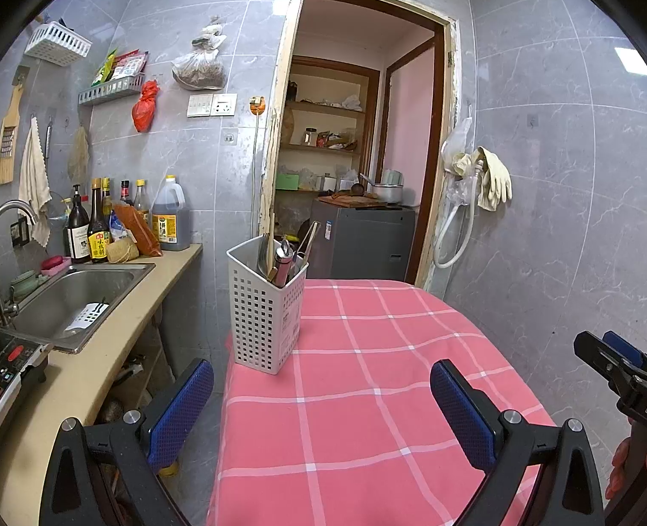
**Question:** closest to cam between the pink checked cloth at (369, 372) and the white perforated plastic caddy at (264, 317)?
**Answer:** From the camera's viewpoint, the closer of the pink checked cloth at (369, 372) and the white perforated plastic caddy at (264, 317) is the white perforated plastic caddy.

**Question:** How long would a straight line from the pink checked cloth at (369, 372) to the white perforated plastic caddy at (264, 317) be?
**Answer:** The pink checked cloth at (369, 372) and the white perforated plastic caddy at (264, 317) sit about 7.0 in from each other.

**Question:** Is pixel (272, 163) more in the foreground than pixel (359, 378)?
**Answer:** nope

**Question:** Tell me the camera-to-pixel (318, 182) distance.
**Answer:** Pixel (318, 182) lies at roughly 83.4 in from the camera.

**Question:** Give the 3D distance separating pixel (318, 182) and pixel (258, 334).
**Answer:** Measured point to point, pixel (318, 182) and pixel (258, 334) are 76.7 in apart.

